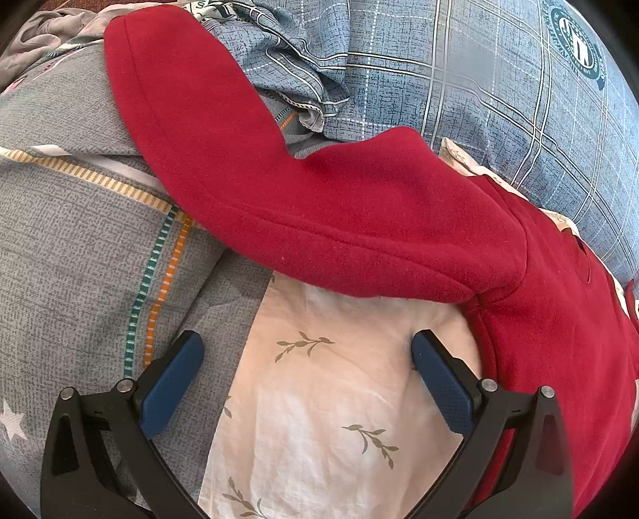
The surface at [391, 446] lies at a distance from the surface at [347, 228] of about 95 mm.
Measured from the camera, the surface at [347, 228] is 107 mm away.
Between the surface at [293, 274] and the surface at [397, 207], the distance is 65 mm.
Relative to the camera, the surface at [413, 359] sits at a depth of 94 mm.
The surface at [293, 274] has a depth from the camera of 92 mm.
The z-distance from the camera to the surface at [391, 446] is 71 mm.
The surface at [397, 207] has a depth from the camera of 116 mm.
